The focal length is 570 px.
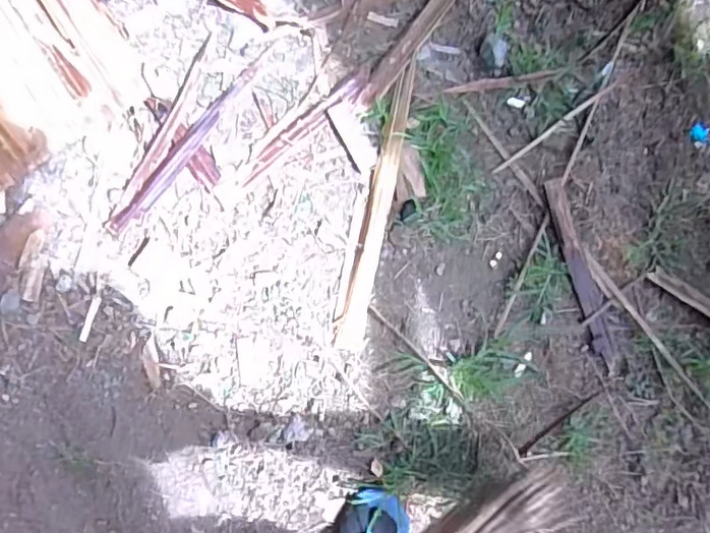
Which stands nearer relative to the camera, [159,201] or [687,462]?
[159,201]

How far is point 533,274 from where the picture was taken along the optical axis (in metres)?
0.895

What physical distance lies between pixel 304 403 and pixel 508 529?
33.6 centimetres

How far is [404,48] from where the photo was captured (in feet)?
2.900

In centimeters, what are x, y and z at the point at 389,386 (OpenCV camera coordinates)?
(5.1, 18.0, 86.3)

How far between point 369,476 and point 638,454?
0.443m

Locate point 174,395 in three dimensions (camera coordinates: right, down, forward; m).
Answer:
(-0.266, 0.189, 0.841)

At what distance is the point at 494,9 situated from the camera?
922mm

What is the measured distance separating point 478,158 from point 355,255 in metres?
0.247

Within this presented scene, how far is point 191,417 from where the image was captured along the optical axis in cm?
84.4

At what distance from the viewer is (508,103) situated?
2.997 ft

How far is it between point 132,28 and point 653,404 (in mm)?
1005

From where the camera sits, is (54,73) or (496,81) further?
(496,81)

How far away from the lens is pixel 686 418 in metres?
0.944

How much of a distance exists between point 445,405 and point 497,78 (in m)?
0.519

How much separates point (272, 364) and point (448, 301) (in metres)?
0.286

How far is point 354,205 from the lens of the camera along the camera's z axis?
86.7cm

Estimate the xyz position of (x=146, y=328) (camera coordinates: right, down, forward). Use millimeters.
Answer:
(-304, 90, 835)

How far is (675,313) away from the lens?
95.9 cm

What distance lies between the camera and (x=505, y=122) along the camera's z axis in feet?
2.992

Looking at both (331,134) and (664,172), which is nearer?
(331,134)
